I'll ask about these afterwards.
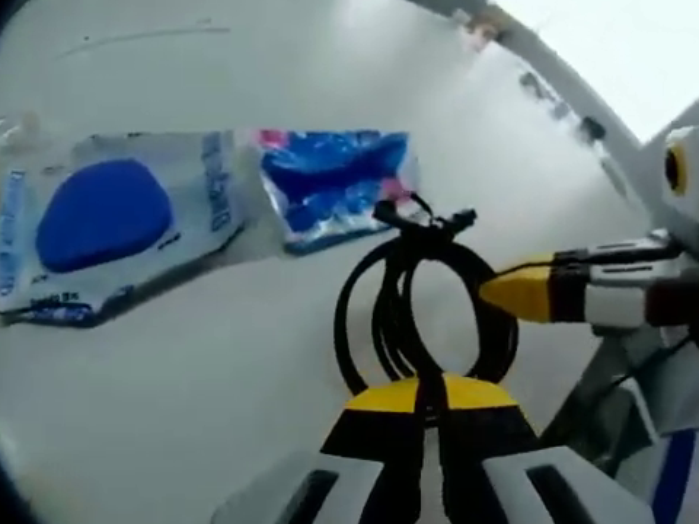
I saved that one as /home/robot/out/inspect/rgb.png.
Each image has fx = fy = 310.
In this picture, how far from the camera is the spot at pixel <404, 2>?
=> 0.796 m.
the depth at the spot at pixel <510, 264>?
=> 0.287 m.
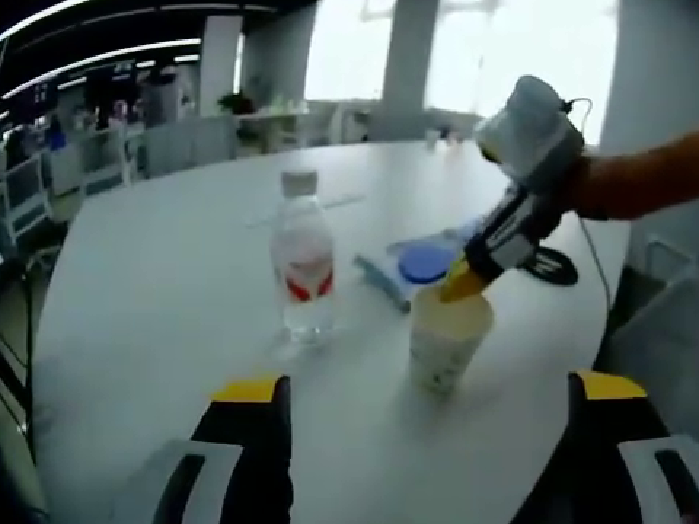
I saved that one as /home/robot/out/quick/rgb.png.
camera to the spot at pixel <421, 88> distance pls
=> 2.713 m.
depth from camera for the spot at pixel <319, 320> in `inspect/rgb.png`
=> 0.191 m.
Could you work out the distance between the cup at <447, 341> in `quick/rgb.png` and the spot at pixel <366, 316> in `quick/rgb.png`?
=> 0.155 m.
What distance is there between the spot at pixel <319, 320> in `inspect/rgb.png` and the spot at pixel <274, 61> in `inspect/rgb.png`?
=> 0.308 m.
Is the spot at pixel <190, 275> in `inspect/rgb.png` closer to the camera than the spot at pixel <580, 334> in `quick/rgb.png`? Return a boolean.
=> True
